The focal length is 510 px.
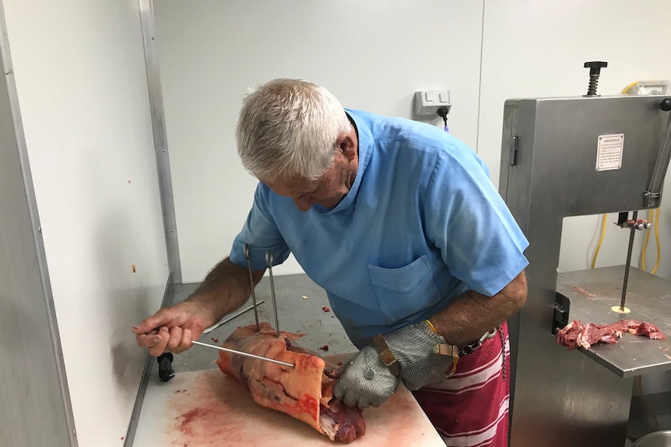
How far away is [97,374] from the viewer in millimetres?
782

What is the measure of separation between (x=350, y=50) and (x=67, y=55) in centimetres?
128

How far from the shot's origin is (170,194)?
6.03 ft

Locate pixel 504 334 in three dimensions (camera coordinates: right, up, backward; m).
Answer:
(0.44, -0.29, -1.33)

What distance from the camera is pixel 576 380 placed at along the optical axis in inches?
66.6

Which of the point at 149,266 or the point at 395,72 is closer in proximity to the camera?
the point at 149,266

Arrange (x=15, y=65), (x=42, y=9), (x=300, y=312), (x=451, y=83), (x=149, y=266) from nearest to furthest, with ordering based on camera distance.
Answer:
(x=15, y=65) < (x=42, y=9) < (x=149, y=266) < (x=300, y=312) < (x=451, y=83)

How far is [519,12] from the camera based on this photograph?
1.98 metres

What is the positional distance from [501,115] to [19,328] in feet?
6.19

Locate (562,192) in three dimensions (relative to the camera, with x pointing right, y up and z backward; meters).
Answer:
(0.64, 0.09, -1.43)

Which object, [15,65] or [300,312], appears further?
[300,312]

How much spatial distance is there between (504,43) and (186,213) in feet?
4.55

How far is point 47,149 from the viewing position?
0.63 metres

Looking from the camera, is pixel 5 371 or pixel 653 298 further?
pixel 653 298

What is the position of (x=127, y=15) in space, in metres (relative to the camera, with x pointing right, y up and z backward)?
(-0.54, 0.54, -1.32)

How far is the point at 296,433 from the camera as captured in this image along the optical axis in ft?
3.24

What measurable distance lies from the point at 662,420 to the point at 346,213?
2298mm

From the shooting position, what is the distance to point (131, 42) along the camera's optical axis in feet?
4.50

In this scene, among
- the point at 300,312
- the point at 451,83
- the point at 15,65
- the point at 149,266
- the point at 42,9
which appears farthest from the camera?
the point at 451,83

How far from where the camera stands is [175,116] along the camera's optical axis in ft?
5.86

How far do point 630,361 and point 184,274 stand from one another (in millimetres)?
1477

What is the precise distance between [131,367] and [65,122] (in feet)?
1.78

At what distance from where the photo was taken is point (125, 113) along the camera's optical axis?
118 centimetres
